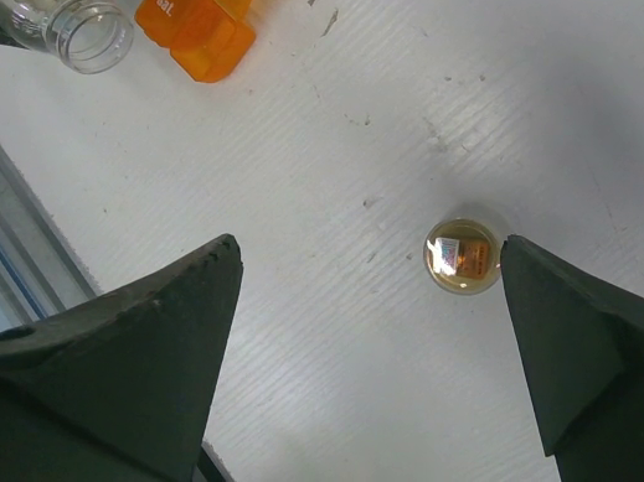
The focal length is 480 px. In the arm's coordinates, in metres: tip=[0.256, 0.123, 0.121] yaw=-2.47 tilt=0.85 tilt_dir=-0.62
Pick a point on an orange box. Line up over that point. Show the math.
Orange box: at (191, 17)
Spot straight below the gripper: (434, 207)
Gap right in the picture: about -0.128 m
Gap up in the picture: about 0.099 m
Picture right, in the arm's axes = (cos(yaw), sin(yaw)) = (cos(-2.47), sin(-2.47)) = (-0.783, -0.622)
Picture up, in the arm's axes = (-sin(yaw), cos(yaw)) = (0.622, -0.783)
Move = gap right * picture right + gap up * picture up = -0.128 * (-0.783, -0.622) + 0.099 * (0.622, -0.783) = (0.162, 0.002) m
Goal = tip + move = (0.256, 0.123) + (0.162, 0.002) = (0.418, 0.125) m
Length of the move = sqrt(0.162^2 + 0.002^2) = 0.162 m
Lined up already (within 0.02 m)? 0.162 >= 0.02, so no
